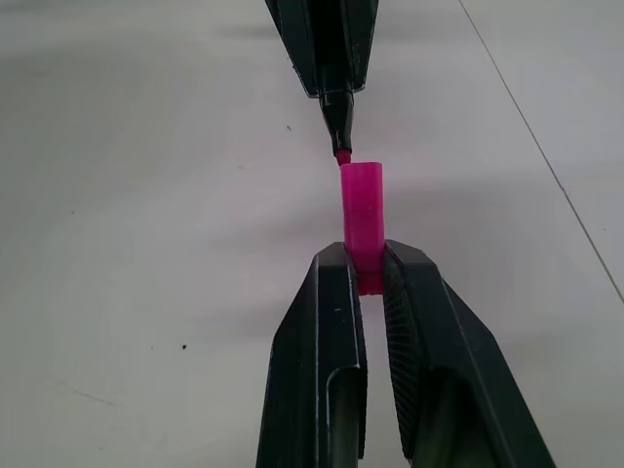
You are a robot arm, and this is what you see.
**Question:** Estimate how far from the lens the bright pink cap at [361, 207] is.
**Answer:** 9.4 centimetres

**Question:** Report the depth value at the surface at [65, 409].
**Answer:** 14.6 centimetres

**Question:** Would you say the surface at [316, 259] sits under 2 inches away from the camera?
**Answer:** no

